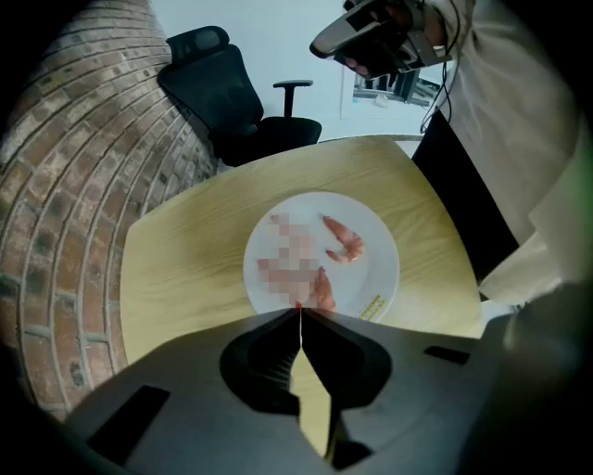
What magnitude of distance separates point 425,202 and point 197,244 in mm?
317

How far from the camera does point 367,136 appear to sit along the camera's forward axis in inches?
7.93

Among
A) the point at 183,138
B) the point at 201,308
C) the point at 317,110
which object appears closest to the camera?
the point at 201,308

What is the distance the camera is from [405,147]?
1.10 m

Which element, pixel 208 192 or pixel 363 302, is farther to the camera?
pixel 208 192

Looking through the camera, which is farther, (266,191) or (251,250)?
(266,191)

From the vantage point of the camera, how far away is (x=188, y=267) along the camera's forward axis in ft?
0.51

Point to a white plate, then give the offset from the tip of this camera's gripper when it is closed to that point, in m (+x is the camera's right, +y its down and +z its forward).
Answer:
(382,255), offset (0.077, -0.037, 0.019)

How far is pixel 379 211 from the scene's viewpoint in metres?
0.15

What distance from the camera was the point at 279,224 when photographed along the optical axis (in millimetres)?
147

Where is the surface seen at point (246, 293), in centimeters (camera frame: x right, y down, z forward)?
(-5.4, 5.8, 13.8)

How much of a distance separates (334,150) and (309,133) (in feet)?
2.27

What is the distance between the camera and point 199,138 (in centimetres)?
61.7

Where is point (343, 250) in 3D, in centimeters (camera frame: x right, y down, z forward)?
(4.6, 1.1, 13.8)

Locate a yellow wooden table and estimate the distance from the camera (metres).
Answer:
[186, 270], 0.155 metres

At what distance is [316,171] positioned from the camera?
0.18 meters

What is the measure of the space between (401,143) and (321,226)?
5.846 ft

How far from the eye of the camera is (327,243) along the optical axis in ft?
0.46

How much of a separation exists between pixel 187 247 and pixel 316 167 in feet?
0.70
